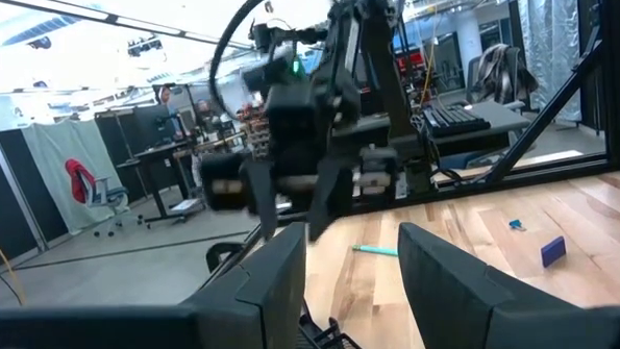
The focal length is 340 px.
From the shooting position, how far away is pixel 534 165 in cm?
64.3

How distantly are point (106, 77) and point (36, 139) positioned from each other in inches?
44.21

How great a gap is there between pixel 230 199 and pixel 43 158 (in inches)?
182.72

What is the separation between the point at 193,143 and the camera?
382.9 cm

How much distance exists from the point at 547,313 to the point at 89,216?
4.85 meters

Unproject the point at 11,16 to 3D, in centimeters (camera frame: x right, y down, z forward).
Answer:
(-330.7, -175.9, 385.3)

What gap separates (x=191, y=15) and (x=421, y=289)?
4.95 meters

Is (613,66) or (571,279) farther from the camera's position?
(613,66)

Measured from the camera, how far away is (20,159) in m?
3.80

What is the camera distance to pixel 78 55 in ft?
14.18

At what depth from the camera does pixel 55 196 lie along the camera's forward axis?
156.14 inches

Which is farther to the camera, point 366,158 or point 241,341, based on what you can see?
point 366,158

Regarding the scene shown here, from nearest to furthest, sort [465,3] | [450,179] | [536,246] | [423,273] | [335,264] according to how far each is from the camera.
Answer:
[423,273] → [536,246] → [335,264] → [450,179] → [465,3]

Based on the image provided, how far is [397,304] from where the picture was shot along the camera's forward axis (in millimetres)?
400

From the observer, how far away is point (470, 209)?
58.4 centimetres

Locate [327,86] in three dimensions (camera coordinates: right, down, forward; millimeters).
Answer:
(16, -79, 307)

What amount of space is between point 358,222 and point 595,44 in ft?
1.65

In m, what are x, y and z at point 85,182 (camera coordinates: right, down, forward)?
(-2.595, 0.097, 3.974)

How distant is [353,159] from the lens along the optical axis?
30.2 centimetres

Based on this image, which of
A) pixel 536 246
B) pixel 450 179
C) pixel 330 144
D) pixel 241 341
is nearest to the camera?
pixel 241 341

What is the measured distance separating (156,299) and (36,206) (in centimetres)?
254.2

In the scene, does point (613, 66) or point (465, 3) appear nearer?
point (613, 66)

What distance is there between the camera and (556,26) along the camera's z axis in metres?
2.94
